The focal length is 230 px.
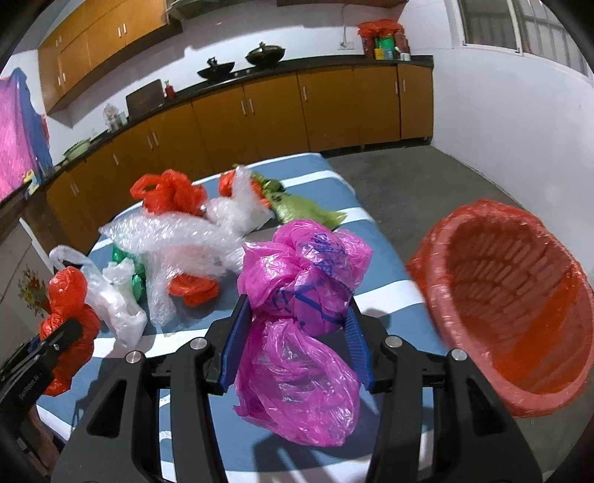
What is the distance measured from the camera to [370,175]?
140.4 centimetres

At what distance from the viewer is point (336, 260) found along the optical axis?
109 mm

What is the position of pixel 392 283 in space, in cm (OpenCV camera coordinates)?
(8.8, 3.8, 19.6)

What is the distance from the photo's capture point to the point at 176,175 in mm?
274

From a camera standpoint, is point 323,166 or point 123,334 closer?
point 123,334

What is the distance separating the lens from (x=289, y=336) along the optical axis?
10.0cm

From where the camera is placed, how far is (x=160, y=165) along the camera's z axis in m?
1.49

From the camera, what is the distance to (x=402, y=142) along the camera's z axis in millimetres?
1742

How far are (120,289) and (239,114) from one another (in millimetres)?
1545

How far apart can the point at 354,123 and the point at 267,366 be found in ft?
5.90

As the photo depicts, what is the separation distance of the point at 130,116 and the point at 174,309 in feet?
7.73

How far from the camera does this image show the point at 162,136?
4.448 ft

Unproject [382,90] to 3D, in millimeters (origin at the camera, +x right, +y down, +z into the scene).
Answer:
(658, -1159, 1374)

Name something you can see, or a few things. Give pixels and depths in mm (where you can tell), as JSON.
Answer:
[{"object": "pink bag", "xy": [301, 308], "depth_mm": 103}, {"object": "basket", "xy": [520, 386]}]

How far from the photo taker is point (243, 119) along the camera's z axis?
1416mm

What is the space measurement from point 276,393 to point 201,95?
67.28 inches

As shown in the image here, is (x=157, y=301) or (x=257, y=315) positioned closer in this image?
(x=257, y=315)

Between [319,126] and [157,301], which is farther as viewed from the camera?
[319,126]
